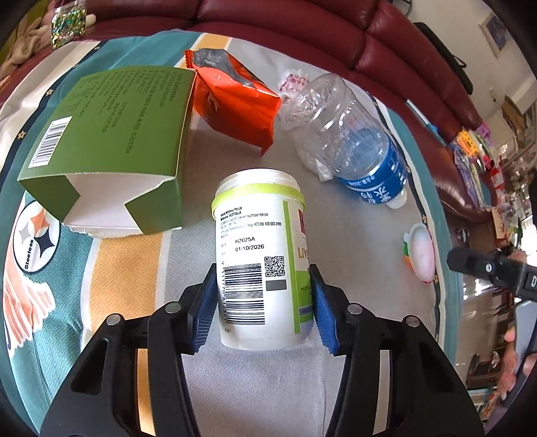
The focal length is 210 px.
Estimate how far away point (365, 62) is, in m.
0.649
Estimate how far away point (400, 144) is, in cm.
30.8
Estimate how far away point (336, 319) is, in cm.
7.0
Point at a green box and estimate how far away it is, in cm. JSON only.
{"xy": [103, 166], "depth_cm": 6.5}
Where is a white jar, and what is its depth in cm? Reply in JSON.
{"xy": [265, 310], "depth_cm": 8.1}
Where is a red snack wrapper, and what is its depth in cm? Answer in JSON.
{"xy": [235, 104], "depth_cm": 11.5}
